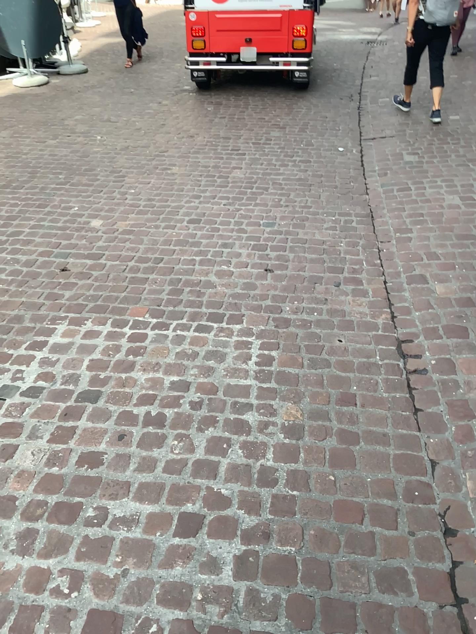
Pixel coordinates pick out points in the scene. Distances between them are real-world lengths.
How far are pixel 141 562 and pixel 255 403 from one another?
29.4 inches

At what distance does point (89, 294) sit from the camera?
2838 millimetres

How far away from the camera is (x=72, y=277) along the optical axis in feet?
9.85

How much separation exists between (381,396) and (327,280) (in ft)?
3.10

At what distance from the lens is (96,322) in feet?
8.56

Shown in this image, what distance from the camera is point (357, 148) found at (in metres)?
4.82

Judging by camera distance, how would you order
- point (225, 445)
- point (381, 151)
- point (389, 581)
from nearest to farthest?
point (389, 581), point (225, 445), point (381, 151)

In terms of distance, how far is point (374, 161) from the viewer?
14.9ft

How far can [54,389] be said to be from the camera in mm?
2199

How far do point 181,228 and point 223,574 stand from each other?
242cm

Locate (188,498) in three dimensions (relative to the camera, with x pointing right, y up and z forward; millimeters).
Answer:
(-158, -611, 1716)

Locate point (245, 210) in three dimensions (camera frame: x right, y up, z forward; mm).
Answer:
(60, 703, 3719)

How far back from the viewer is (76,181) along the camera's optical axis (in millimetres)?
4316

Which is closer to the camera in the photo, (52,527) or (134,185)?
(52,527)

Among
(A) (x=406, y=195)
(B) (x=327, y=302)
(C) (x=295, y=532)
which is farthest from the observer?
(A) (x=406, y=195)

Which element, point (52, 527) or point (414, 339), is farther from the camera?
point (414, 339)

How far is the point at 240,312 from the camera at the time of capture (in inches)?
104

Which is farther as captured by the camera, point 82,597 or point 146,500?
point 146,500

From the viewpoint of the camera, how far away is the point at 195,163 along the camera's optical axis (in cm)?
459

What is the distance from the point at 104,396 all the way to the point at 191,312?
69cm

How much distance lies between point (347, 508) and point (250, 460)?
14.3 inches

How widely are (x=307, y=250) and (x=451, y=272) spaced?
2.71ft

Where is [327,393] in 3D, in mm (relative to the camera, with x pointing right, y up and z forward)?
(363, -336, 2119)
